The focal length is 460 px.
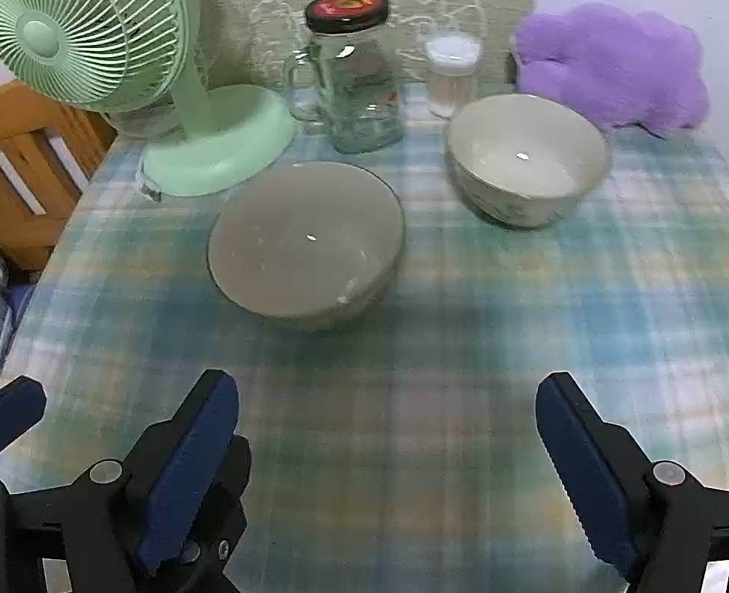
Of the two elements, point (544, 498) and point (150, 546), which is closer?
point (150, 546)

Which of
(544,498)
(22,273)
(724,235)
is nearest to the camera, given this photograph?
(544,498)

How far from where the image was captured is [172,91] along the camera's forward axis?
15.39 inches

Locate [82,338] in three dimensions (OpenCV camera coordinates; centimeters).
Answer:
(-23.9, 4.1, 34.0)

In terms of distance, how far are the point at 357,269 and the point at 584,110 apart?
0.281 metres

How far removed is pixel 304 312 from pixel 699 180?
0.400m

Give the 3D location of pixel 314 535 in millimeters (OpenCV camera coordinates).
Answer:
(-30, 142, 248)

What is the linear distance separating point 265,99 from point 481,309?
0.323m

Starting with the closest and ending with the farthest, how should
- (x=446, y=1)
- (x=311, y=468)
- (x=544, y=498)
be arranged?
(x=544, y=498) < (x=311, y=468) < (x=446, y=1)

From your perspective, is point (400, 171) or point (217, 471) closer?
point (217, 471)

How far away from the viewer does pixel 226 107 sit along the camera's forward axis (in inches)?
18.08

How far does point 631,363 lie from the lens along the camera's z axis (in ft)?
0.918

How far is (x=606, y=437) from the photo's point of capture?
0.082 m

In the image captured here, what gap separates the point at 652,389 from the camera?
0.878 feet

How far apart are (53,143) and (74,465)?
551mm

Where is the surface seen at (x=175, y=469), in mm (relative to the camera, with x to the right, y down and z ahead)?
(-37, 34, 81)

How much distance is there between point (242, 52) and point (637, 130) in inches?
17.94

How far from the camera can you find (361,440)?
0.912 feet

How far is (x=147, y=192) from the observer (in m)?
0.417

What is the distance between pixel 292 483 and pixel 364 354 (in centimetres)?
9.8

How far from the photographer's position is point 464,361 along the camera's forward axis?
0.981ft

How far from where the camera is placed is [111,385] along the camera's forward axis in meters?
0.315

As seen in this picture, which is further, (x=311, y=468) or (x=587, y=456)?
(x=311, y=468)
